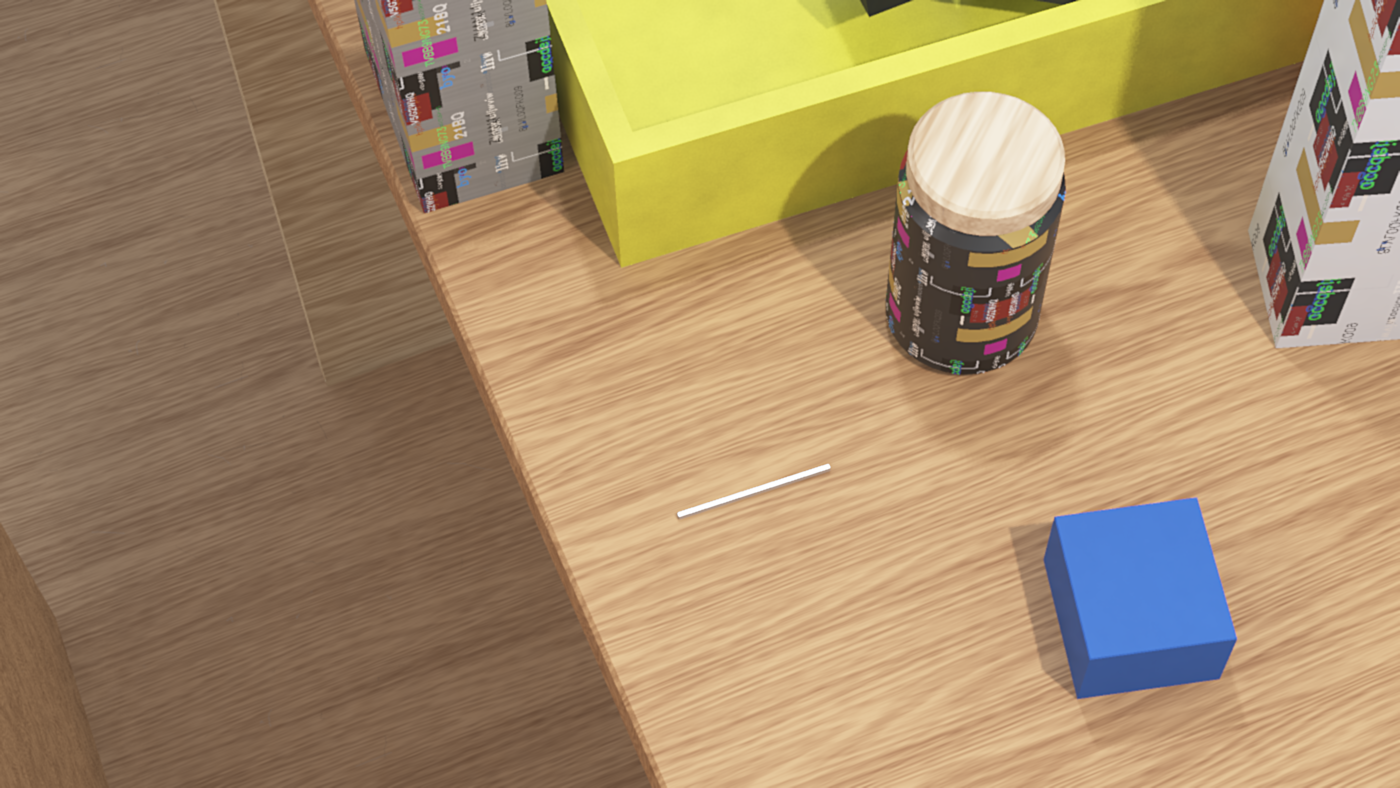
How far from the camera would you say the block at (x=1138, y=598) is? [mm] Just the number. -> 885
Please give distance of the block at (x=1138, y=598) from the jar at (x=974, y=232). [mm] Just the number. -> 149
In this image, which is closer: the jar at (x=974, y=232) or the point at (x=239, y=162)? -> jar at (x=974, y=232)
